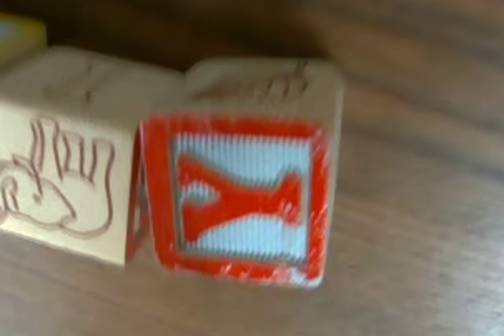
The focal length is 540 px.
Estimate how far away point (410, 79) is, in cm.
10.0
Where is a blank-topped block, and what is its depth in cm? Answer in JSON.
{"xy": [62, 110], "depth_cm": 9.0}
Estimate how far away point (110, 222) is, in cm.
9.6
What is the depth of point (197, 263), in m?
0.094
